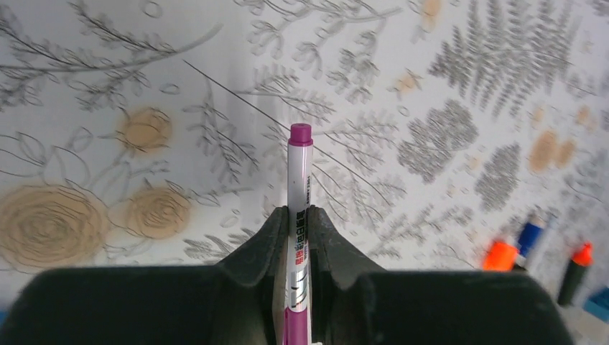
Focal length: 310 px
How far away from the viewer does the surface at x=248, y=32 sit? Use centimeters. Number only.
13.7
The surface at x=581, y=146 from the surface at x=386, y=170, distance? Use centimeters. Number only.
25.1
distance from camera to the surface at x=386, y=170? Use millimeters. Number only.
201
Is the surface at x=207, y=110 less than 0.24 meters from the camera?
yep
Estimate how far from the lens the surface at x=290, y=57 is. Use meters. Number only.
0.149
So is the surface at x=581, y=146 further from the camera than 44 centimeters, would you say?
nope
